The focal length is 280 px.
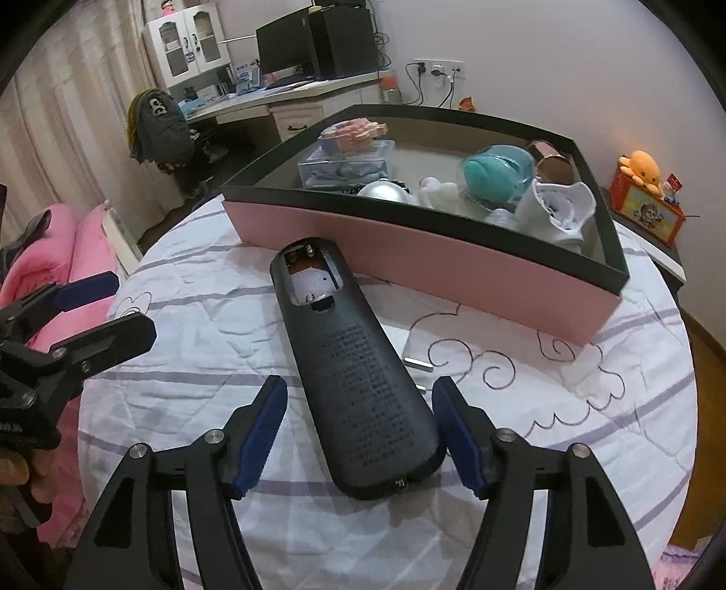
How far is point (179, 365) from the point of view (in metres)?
0.16

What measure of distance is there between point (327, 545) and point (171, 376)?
0.14 metres

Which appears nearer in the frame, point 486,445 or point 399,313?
point 486,445

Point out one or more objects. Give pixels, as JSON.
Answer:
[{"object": "small white plug", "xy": [399, 338]}]

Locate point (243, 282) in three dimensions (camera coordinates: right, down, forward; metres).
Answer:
(-0.086, -0.021, 0.200)

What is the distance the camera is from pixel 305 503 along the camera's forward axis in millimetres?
106

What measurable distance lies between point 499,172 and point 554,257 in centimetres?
11.0

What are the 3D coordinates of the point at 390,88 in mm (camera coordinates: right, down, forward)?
(150, -1031, 990)

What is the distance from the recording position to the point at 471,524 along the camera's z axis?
0.09 meters

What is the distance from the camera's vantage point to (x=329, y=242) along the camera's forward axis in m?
0.17

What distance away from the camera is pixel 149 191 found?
66.83 inches

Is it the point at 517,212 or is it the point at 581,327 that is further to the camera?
the point at 517,212

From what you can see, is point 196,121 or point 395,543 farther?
point 196,121

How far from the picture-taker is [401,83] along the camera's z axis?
1024 mm

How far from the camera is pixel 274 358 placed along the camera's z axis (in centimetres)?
15.8

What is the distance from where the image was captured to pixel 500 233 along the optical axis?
115mm

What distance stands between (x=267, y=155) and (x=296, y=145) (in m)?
0.04
